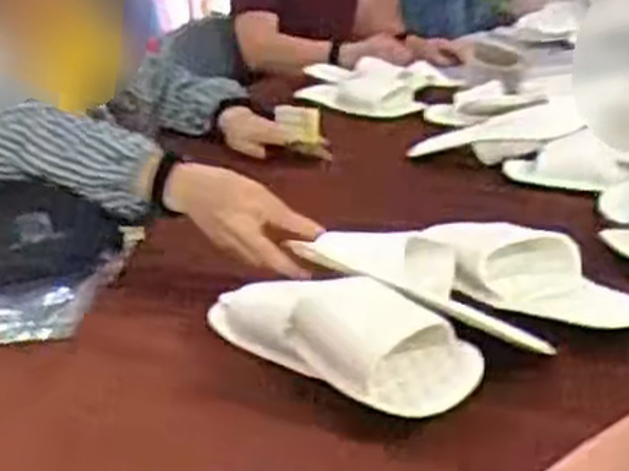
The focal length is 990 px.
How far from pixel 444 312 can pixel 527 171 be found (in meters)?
0.469

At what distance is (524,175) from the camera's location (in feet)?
4.055

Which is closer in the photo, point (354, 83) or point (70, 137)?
point (70, 137)

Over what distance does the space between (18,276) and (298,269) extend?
313 millimetres

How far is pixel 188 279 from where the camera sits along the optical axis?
3.507ft

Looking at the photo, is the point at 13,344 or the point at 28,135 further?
the point at 28,135

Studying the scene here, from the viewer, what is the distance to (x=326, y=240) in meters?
0.914

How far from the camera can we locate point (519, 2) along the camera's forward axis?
2661 millimetres

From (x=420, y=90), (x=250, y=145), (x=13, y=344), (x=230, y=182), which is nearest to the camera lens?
(x=13, y=344)

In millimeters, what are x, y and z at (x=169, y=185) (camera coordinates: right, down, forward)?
(-149, -51, 1014)

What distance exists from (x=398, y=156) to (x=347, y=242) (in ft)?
1.545

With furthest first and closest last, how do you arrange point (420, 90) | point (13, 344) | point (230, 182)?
point (420, 90), point (230, 182), point (13, 344)

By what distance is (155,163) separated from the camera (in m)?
1.002

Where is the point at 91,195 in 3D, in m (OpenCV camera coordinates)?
(-0.239, -0.043, 1.054)

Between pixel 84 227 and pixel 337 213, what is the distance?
41.9cm

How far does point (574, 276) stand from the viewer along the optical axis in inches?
37.40

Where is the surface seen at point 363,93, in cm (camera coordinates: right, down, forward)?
(8.1, -23.5, 163.6)

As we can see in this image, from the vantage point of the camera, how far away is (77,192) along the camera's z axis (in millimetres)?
1055

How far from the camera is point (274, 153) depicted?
1405 millimetres

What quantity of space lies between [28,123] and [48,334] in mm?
308

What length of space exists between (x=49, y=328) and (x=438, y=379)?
0.368 m

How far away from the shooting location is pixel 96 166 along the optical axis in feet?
3.415
